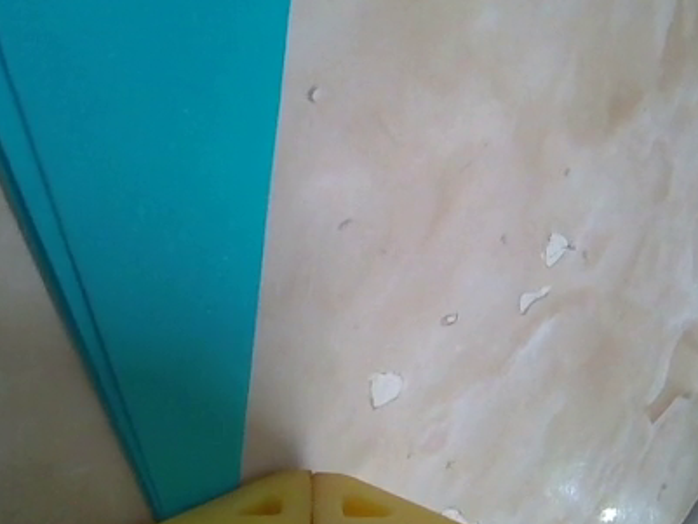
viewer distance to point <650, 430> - 19.5 cm
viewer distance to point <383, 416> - 10.4 cm
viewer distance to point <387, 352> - 10.1 cm
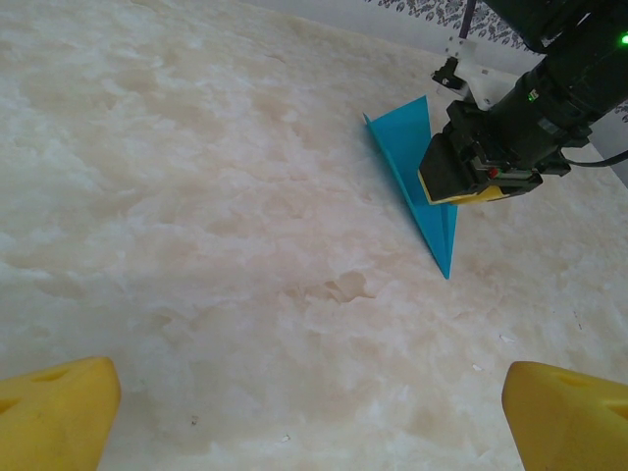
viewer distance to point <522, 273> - 41.6 cm
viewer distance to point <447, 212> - 37.8 cm
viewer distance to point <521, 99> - 27.3 cm
